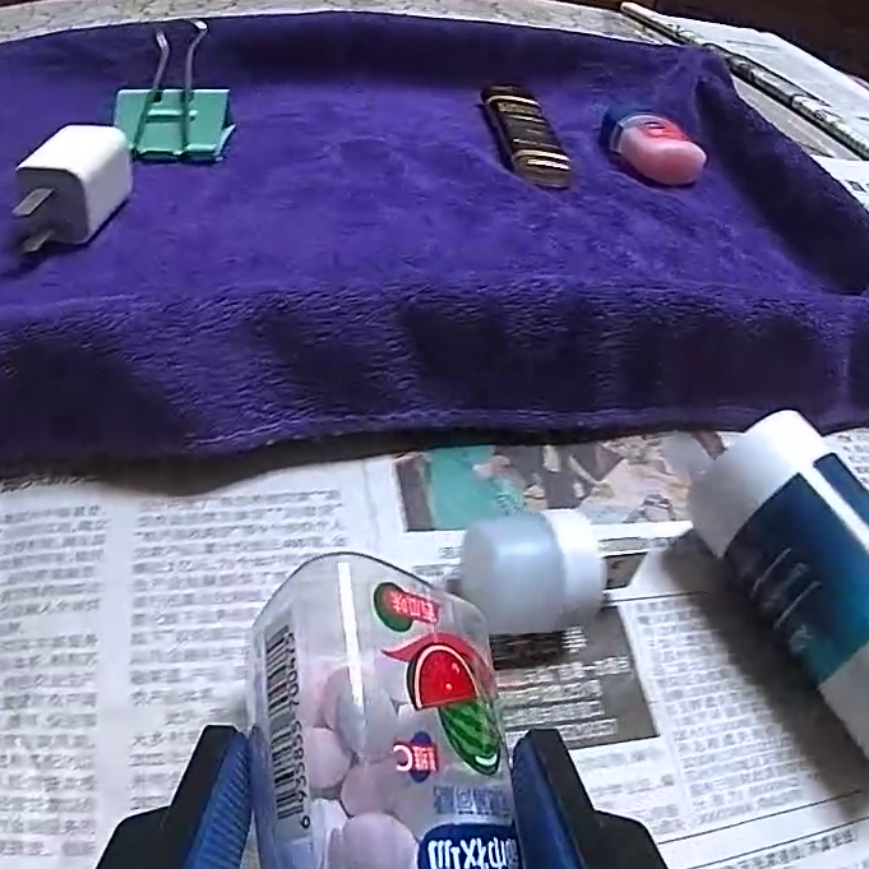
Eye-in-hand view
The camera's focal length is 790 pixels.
Operator: Which way does the blue-and-white bottle at pixel (841, 596) slide in the picture if it's pulled toward the small white cap at pixel (531, 568), right or left?
Robot: left
Operator: To bring the small white cap at pixel (531, 568) horizontally closer to the blue-and-white bottle at pixel (841, 596), is moving it rightward in the image the wrong way?
Robot: no
Operator: To set a sponge in the opposite half of the image from the part of the purple towel at pixel (292, 303), should the robot put it in the left or right half?
Robot: right
